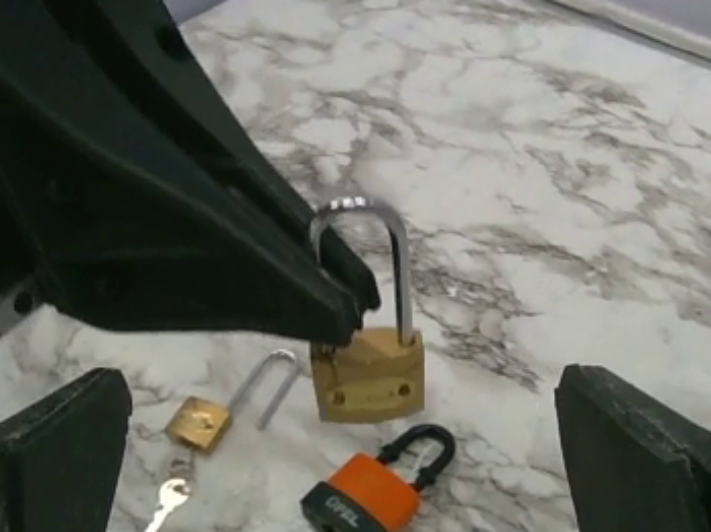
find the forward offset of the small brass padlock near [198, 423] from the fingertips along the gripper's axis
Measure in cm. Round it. 14 cm
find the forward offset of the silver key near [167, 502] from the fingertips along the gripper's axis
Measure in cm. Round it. 10 cm
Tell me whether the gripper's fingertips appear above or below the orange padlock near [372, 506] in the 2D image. Above
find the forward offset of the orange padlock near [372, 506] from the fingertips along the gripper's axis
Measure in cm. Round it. 8 cm
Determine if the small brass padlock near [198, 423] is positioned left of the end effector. Yes
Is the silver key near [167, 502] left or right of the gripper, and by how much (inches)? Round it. Left 4 in
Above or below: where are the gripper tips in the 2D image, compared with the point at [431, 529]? Above
